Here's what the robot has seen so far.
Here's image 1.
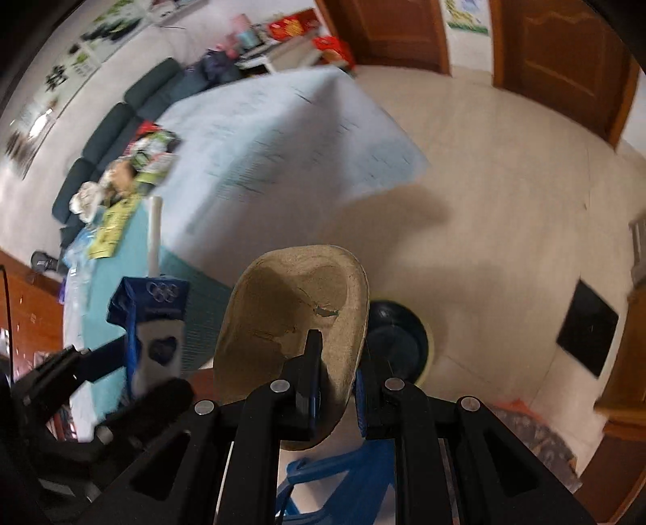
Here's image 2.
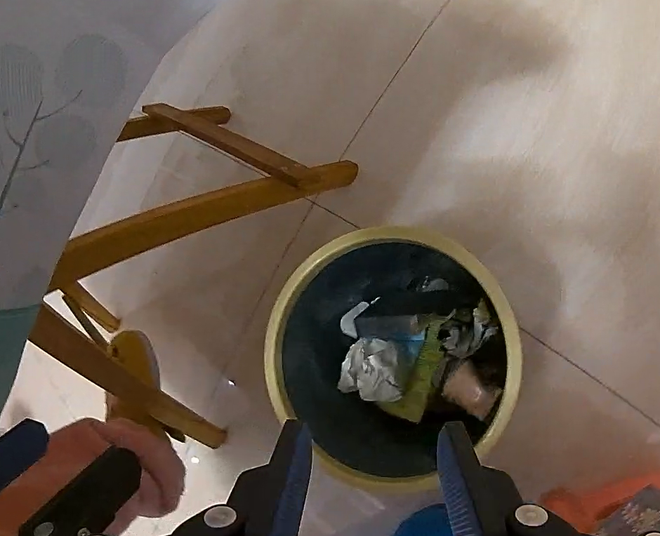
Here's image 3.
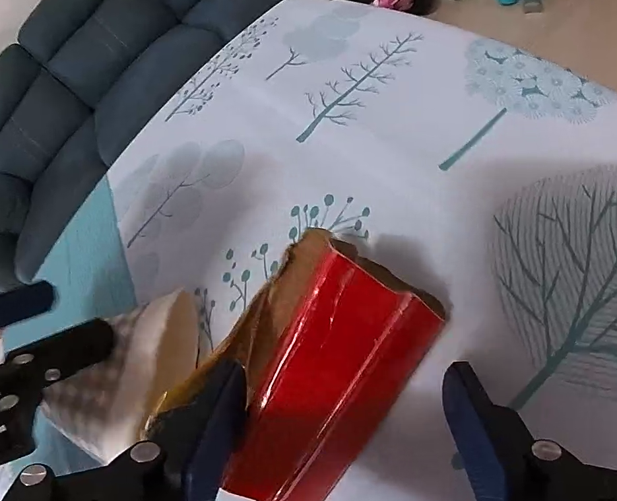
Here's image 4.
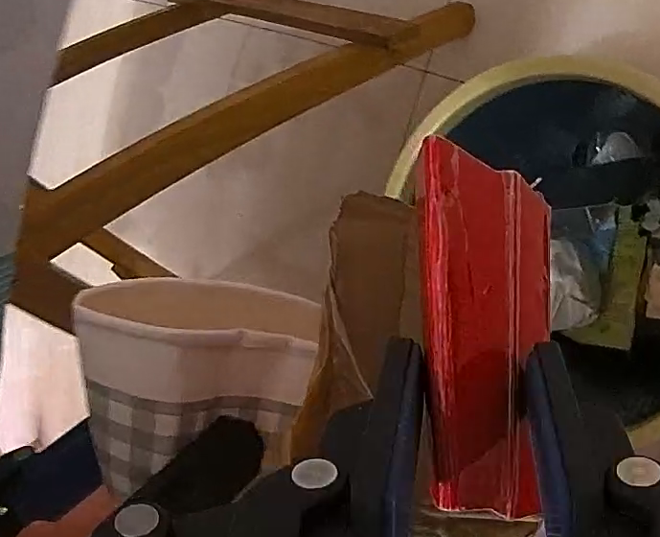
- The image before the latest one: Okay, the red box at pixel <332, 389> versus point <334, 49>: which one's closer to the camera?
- the red box at pixel <332, 389>
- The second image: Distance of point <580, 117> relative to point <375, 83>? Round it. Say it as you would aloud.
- thirty-six centimetres
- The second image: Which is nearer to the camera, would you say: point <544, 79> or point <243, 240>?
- point <544, 79>
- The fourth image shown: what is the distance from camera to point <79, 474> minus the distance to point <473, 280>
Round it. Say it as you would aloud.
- three centimetres
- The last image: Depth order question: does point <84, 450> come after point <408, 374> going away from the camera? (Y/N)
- Y
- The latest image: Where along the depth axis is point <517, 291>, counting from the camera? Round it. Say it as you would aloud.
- twelve centimetres
